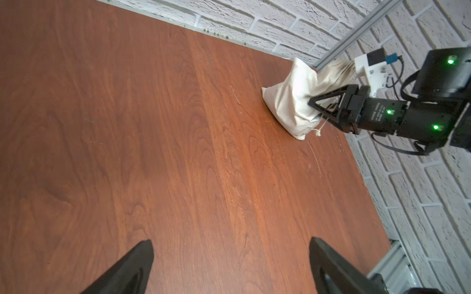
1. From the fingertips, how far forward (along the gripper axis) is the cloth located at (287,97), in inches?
~14.1 in
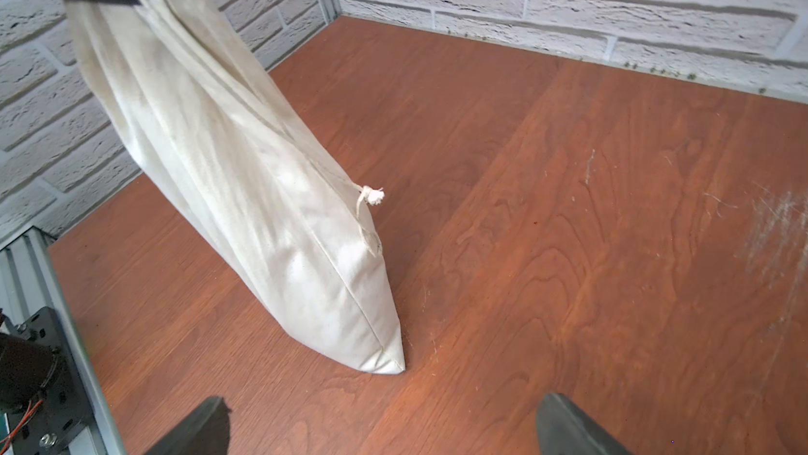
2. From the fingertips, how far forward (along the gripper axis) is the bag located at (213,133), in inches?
~4.0 in
